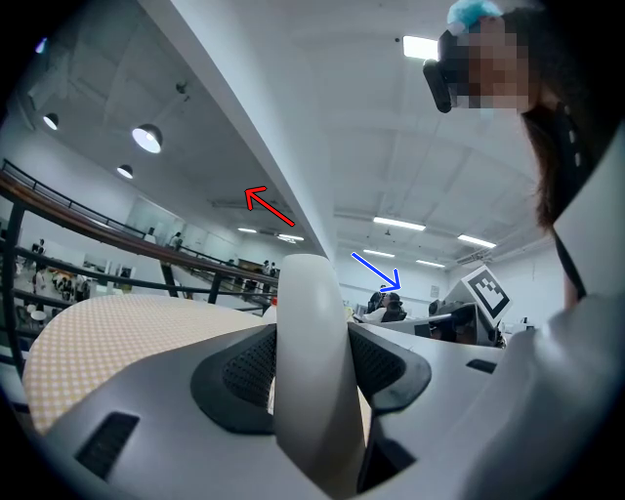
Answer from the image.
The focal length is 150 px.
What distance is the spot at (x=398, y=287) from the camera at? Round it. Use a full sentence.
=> Relative to the camera, the spot at (x=398, y=287) sits at a depth of 5.6m.
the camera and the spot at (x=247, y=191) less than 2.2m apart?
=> no
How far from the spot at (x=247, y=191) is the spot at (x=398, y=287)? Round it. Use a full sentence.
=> As the crow flies, the spot at (x=398, y=287) to the spot at (x=247, y=191) is 6.9m.
